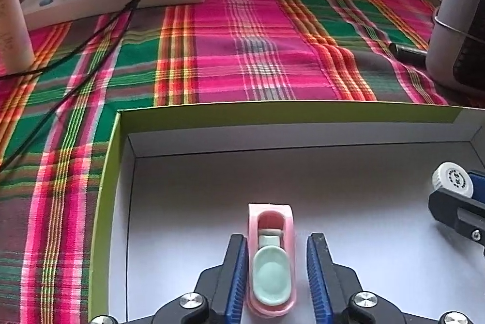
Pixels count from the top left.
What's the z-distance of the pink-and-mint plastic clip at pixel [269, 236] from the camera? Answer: 11.5cm
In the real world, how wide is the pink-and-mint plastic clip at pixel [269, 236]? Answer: 1.7cm
